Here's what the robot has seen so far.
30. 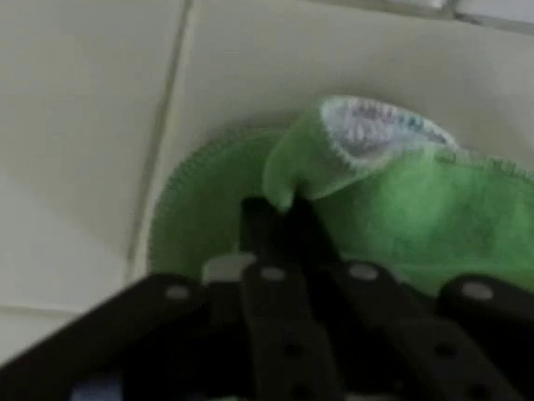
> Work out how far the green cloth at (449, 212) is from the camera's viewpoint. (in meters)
0.176
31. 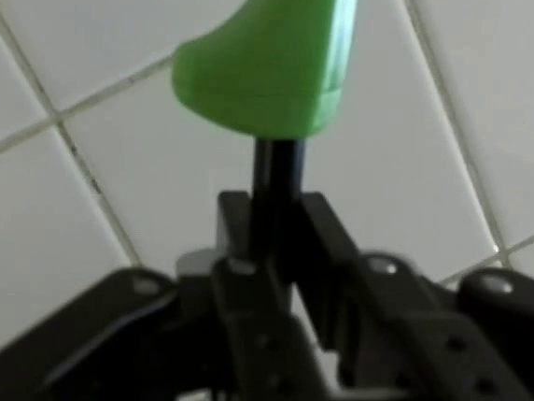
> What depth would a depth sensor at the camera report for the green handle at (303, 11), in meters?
0.134
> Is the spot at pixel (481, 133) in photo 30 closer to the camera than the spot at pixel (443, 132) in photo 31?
Yes.
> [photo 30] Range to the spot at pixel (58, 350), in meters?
0.101
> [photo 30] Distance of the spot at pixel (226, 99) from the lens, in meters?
0.174
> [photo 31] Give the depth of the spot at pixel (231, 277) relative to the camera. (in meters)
0.126
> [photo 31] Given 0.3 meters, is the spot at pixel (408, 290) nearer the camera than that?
Yes.
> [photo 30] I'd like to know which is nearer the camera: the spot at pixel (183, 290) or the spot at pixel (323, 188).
spot at pixel (183, 290)
